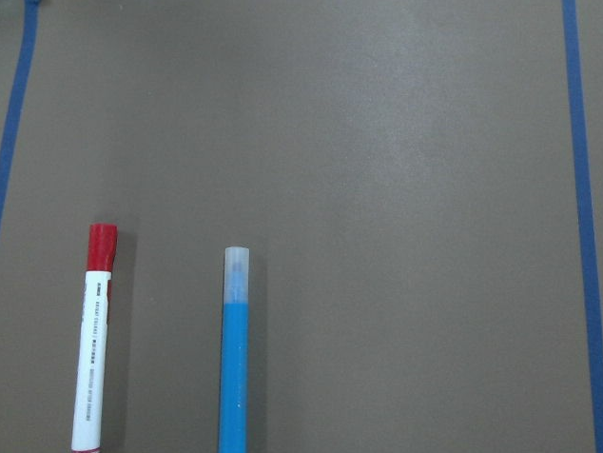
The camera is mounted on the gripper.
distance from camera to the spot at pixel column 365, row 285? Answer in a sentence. The range from the camera to the spot at pixel column 365, row 285 is 11.3 in.
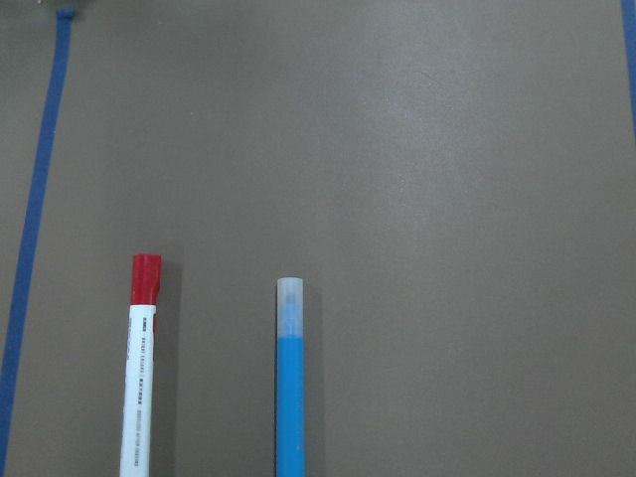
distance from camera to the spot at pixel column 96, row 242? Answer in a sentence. The range from the camera to the spot at pixel column 96, row 242 is 11.5 in.
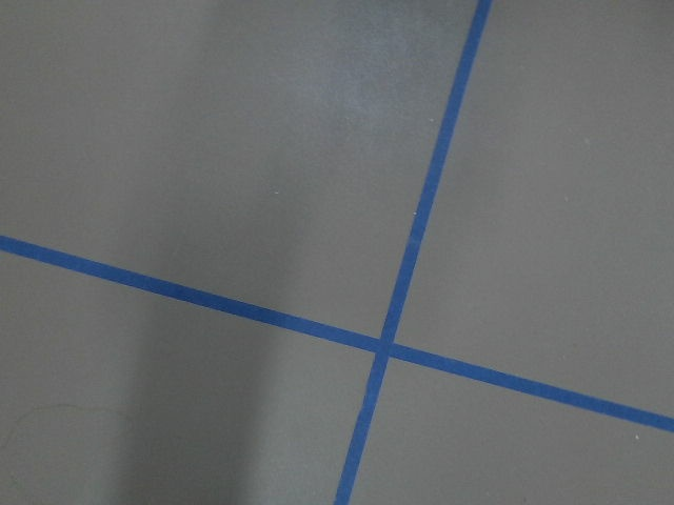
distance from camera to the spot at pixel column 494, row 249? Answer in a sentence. The range from the camera to the spot at pixel column 494, row 249 is 14.0 in.
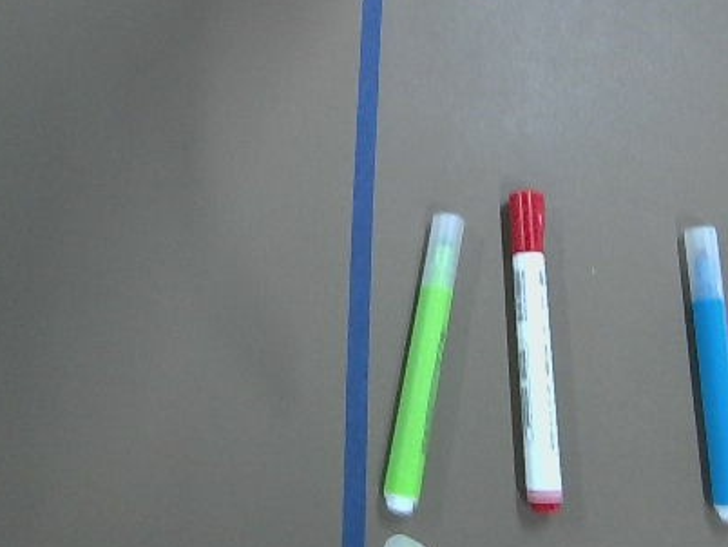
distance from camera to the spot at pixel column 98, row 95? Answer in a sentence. The range from the camera to the spot at pixel column 98, row 95 is 16.1 in.
